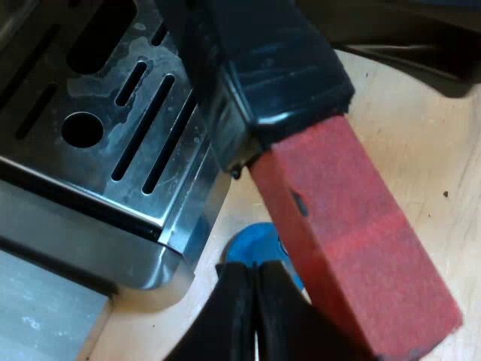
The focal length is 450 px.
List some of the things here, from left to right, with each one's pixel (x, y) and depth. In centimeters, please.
1. gray metal plate: [45, 316]; 19.7 cm
2. silver espresso machine: [112, 182]; 21.6 cm
3. blue round object: [258, 244]; 25.6 cm
4. black plastic part: [260, 74]; 9.1 cm

